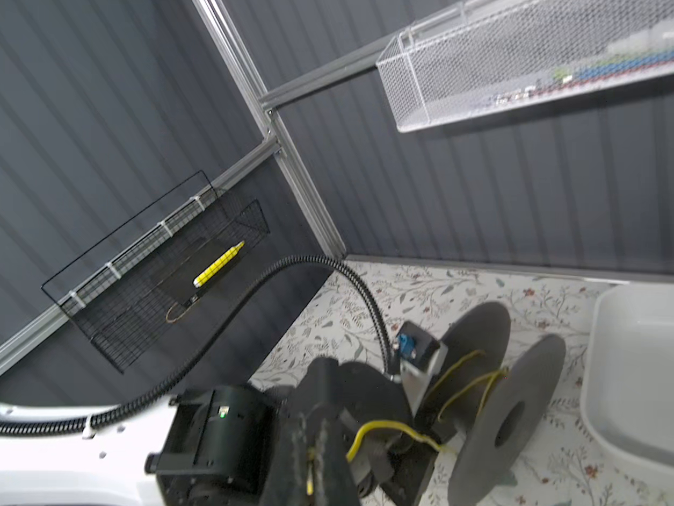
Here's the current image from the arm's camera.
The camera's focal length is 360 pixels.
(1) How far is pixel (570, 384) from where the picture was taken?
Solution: 54 cm.
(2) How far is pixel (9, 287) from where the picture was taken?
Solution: 57 cm.
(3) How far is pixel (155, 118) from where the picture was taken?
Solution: 71 cm.
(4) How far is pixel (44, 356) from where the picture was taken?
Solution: 61 cm.
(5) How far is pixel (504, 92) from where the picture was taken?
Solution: 46 cm.
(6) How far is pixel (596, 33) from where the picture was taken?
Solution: 42 cm.
